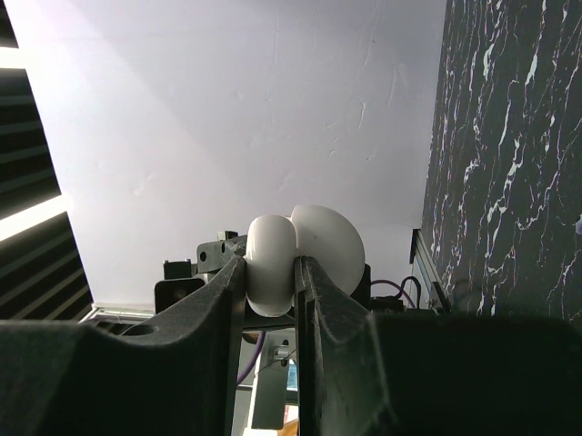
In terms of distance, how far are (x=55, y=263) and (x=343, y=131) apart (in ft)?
7.37

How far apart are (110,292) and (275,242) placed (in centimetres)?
111.7

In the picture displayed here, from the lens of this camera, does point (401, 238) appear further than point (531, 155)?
Yes

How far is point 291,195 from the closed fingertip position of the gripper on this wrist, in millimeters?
722

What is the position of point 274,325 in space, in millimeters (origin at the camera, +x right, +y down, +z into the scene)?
(-12, 74, 254)

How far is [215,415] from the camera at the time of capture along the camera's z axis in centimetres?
7.8

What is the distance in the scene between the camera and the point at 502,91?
1.306 feet

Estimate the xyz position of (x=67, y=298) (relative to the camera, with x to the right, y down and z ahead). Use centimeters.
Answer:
(-150.8, 51.9, 238.5)

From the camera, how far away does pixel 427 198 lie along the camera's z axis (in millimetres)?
760

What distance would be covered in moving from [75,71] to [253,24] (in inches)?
17.40

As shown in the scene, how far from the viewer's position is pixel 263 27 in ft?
2.39

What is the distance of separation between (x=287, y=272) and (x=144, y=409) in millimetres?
94

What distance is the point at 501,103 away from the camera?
400mm

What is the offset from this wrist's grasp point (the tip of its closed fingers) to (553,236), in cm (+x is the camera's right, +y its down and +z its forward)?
(22.4, -0.4, 14.3)

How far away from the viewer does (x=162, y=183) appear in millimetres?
910

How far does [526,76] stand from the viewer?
13.60 inches

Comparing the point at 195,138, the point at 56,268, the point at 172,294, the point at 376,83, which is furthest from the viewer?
the point at 56,268

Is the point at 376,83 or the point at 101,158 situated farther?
the point at 101,158

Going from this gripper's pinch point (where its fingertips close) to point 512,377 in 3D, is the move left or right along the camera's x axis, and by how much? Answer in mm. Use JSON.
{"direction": "right", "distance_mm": 27}

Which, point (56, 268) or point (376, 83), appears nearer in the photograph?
point (376, 83)

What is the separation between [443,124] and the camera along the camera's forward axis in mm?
650

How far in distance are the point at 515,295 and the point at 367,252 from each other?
544 mm

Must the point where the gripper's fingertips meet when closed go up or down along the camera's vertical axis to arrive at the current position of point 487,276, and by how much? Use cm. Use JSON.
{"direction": "down", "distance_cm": 4.9}

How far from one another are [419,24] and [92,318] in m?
1.14

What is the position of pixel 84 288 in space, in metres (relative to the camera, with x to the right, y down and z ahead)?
(-1.492, 0.482, 2.550)

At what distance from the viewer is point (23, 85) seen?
6.739 ft

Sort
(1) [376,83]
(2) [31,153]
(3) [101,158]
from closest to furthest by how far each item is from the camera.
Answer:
(1) [376,83]
(3) [101,158]
(2) [31,153]
